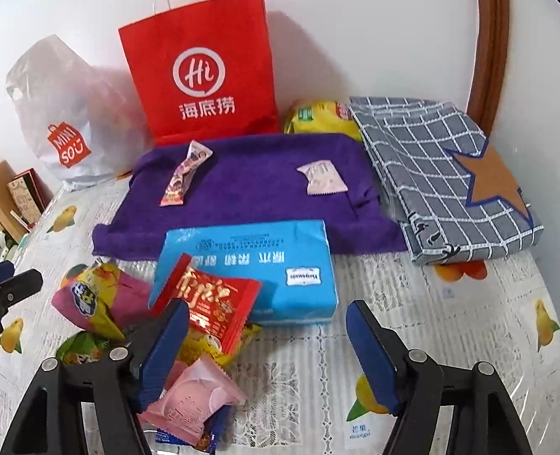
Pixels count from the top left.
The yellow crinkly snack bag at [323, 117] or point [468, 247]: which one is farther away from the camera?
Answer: yellow crinkly snack bag at [323, 117]
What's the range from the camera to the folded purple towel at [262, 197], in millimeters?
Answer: 344
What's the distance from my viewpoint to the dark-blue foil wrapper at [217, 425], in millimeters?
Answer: 152
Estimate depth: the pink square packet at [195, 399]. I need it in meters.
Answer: 0.144
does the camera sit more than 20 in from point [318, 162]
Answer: No
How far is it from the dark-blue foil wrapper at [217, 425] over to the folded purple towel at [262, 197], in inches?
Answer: 10.7
